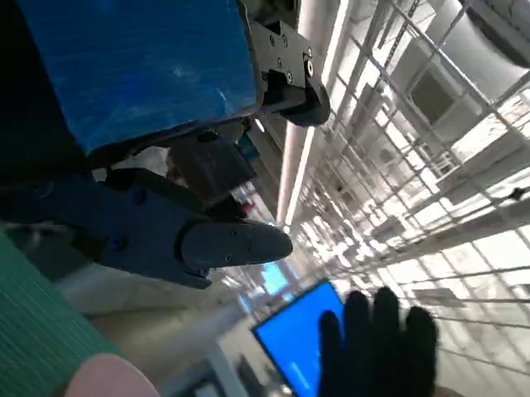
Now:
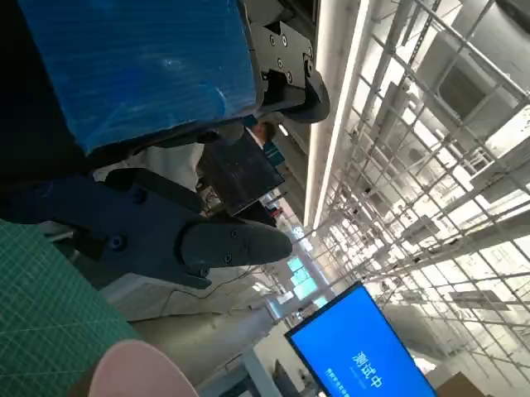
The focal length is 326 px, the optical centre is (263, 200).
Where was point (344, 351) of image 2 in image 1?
[308, 345]
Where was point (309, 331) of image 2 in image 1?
[275, 325]
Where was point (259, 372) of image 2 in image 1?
[224, 366]
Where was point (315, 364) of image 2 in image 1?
[280, 358]
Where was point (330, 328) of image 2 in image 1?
[295, 323]
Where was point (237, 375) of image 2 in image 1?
[201, 370]
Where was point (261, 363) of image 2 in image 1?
[226, 357]
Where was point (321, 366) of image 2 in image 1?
[286, 360]
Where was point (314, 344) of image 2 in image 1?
[279, 338]
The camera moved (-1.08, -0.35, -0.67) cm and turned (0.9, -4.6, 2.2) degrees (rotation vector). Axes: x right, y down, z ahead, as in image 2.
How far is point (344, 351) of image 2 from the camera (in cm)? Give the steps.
Match in image 1: (308, 345)
Lens distortion: small
Without the rotation = (308, 345) rotated by (-0.9, 4.6, -2.2) degrees = (341, 351)
Parallax in x = 341 - 344 = -3 px, too small to triangulate
Depth: about 104.9 cm
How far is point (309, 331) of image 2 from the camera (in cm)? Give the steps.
Match in image 1: (275, 325)
Lens distortion: small
Without the rotation = (275, 325) rotated by (-0.9, 4.6, -2.2) degrees = (306, 331)
Parallax in x = 306 - 309 = -3 px, too small to triangulate
Depth: about 105.1 cm
